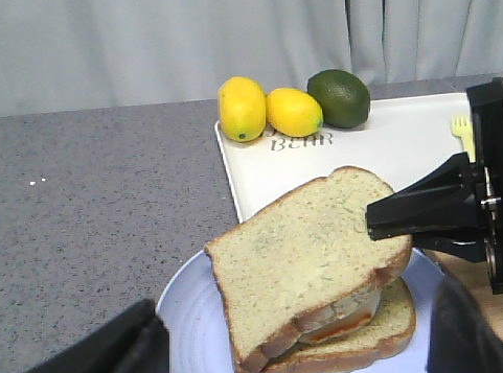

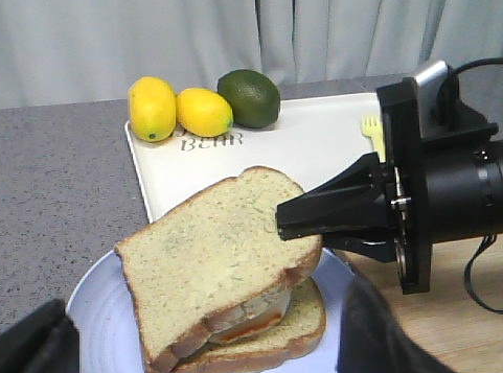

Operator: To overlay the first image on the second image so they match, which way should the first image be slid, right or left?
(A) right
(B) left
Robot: B
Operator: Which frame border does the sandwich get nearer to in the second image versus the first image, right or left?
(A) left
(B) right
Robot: A
